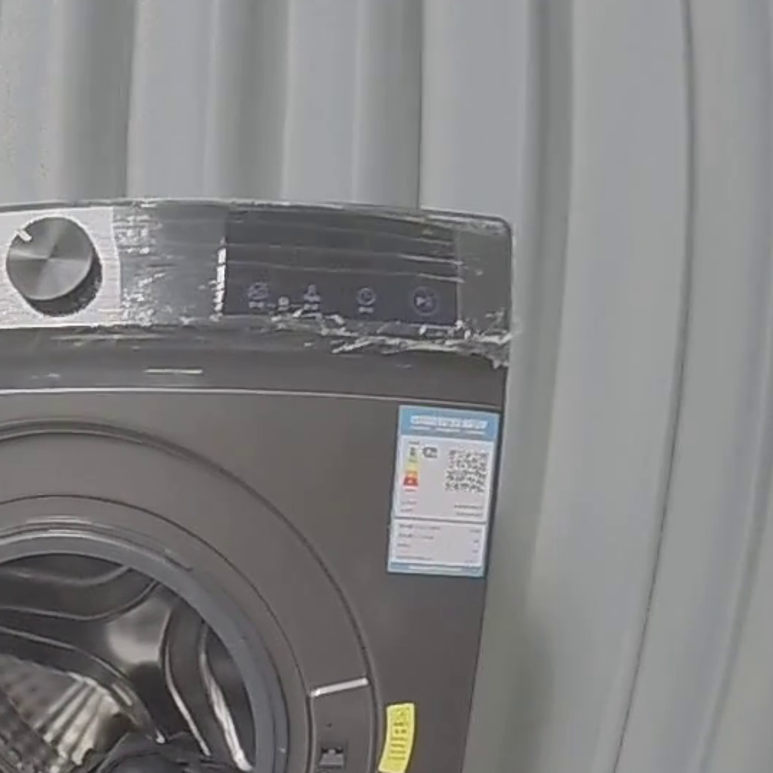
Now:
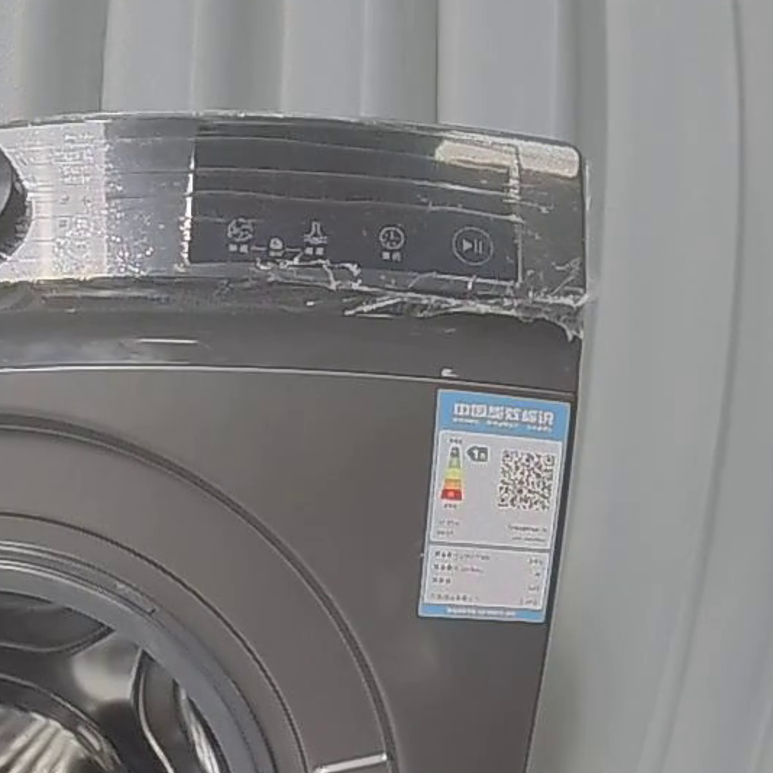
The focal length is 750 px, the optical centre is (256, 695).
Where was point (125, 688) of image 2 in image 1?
[152, 652]
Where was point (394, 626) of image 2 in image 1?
[370, 580]
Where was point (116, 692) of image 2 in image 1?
[144, 656]
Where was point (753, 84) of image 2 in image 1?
[705, 120]
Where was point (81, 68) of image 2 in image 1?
[111, 113]
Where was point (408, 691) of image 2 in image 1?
[382, 631]
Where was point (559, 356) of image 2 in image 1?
[488, 381]
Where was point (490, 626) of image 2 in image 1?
[441, 579]
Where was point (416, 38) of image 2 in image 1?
[402, 87]
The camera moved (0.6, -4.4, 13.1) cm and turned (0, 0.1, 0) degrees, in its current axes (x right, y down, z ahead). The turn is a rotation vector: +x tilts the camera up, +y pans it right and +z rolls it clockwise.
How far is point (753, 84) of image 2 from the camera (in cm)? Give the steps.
In image 1: (705, 120)
Lens distortion: too large to triangulate
Depth by eye ≈ 67.4 cm
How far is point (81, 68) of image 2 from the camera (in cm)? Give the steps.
In image 1: (111, 113)
Lens distortion: too large to triangulate
Depth by eye ≈ 72.9 cm
